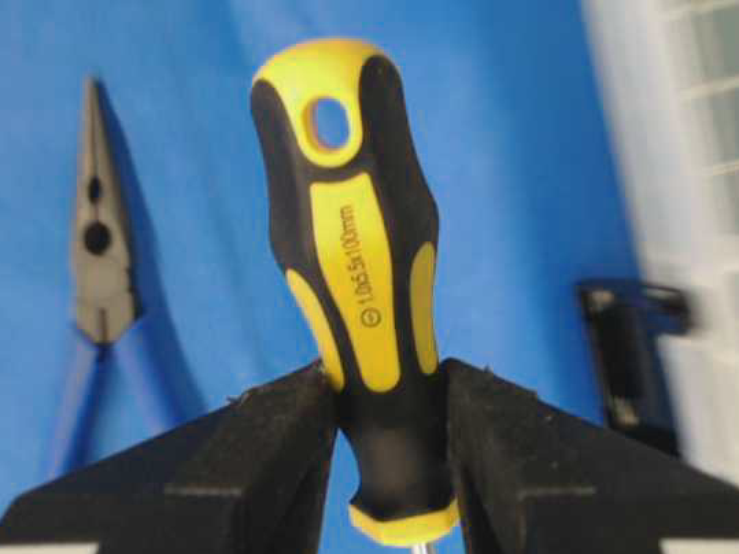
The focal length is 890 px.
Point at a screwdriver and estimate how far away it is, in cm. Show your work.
Pixel: (353, 206)
Opposite edges: (326, 38), (400, 546)
Span in pixels = √((400 − 326)² + (546 − 38)²) = 513 px
Actual span ≈ 7.6 cm
Distance from the camera = focal length × actual span / span in pixels = 890 × 7.6 / 513 = 13.2 cm
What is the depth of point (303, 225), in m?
0.123
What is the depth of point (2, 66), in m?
0.256
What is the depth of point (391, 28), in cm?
25.6
